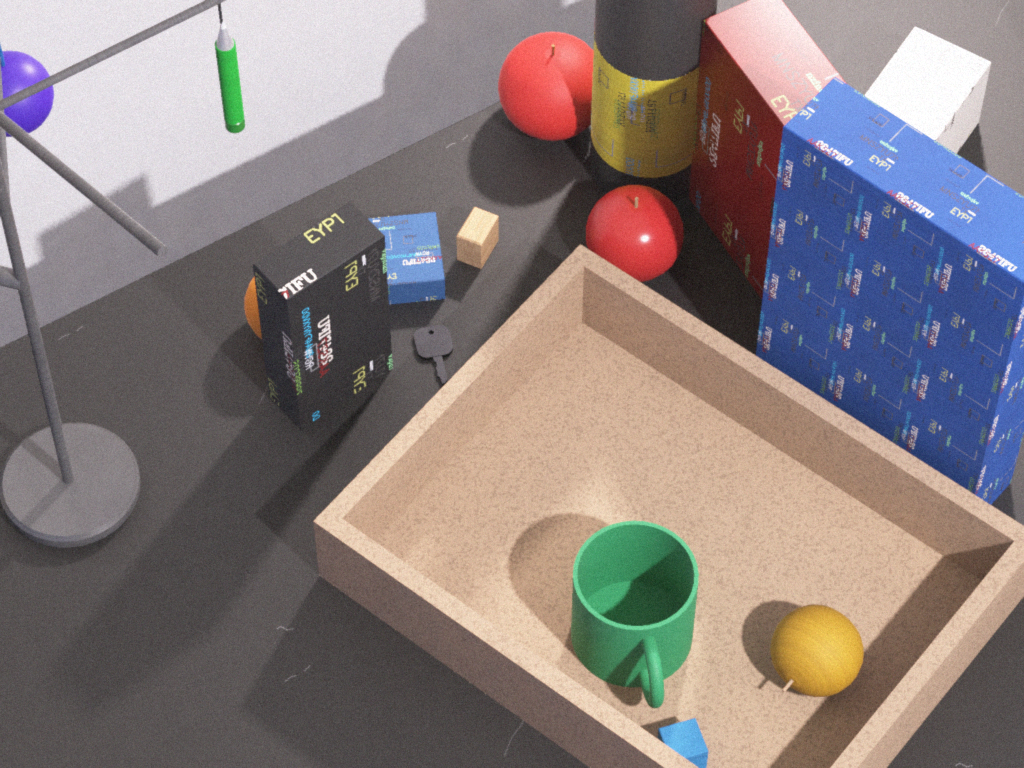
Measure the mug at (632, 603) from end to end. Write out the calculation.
True size ≈ 11.5 cm
Endpoints: (624, 686), (641, 521)
Apparent size = sqrt((641 - 624)^2 + (686 - 521)^2) = 166 px
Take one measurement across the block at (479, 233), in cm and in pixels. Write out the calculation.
True size ≈ 4.2 cm
Endpoints: (465, 262), (490, 213)
Apparent size = sqrt((490 - 465)^2 + (262 - 213)^2) = 55 px
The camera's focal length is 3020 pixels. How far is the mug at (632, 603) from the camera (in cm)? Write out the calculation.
Depth = focal length * true size / apparent size = 3020 * 11.5 / 166 = 209.2 cm
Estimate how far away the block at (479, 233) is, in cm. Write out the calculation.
Depth = focal length * true size / apparent size = 3020 * 4.2 / 55 = 230.6 cm
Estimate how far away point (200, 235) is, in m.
2.586
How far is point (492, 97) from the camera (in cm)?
267.9
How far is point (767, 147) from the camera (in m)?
2.134
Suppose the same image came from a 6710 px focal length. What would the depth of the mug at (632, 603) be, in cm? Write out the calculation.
Depth = focal length * true size / apparent size = 6710 * 11.5 / 166 = 464.8 cm
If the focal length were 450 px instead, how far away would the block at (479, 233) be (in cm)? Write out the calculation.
Depth = focal length * true size / apparent size = 450 * 4.2 / 55 = 34.4 cm
